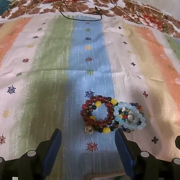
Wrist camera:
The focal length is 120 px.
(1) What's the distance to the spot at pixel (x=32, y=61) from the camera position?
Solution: 29.9 centimeters
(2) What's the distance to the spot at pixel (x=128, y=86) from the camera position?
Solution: 28.5 centimeters
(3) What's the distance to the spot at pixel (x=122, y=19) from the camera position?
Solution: 53.4 centimeters
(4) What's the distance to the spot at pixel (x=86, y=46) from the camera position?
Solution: 35.9 centimeters
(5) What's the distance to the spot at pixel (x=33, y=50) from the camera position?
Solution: 32.5 centimeters
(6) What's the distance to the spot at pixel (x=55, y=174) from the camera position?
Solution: 15.8 centimeters
